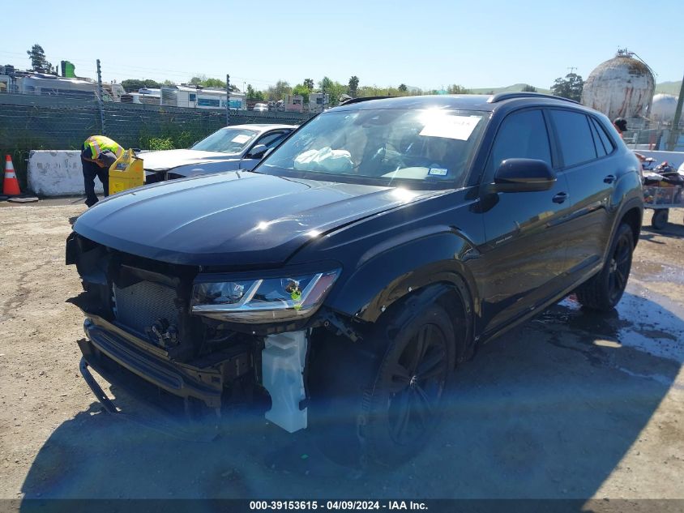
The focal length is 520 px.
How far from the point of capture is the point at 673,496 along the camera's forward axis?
8.49 feet

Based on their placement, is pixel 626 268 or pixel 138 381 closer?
pixel 138 381

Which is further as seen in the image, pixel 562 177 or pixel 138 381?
pixel 562 177

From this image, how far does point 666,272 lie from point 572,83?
71865mm

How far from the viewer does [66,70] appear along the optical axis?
32.5 meters

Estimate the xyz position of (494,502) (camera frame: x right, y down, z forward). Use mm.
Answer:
(734, 1180, 2494)

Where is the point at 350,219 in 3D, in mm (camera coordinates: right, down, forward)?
(38, -168, 2340)

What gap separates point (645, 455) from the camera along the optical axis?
291 cm

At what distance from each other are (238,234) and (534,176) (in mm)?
1686

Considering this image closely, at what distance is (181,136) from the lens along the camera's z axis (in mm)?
15199

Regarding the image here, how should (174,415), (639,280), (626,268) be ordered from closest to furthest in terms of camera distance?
(174,415) < (626,268) < (639,280)

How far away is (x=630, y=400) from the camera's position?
3.48 metres

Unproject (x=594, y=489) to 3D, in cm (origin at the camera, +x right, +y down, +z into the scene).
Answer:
(127, 117, 261)

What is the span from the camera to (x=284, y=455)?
95.8 inches

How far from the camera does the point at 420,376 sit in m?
2.61

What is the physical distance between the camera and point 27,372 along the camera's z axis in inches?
140

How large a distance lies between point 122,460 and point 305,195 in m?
1.70

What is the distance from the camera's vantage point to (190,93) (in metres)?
31.6

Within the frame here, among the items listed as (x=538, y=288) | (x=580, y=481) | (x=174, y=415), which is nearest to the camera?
(x=174, y=415)

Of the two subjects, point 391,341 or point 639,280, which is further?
point 639,280

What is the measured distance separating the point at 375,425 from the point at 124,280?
137cm

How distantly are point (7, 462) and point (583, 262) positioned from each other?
159 inches

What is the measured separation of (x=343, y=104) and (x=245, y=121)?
13283 millimetres
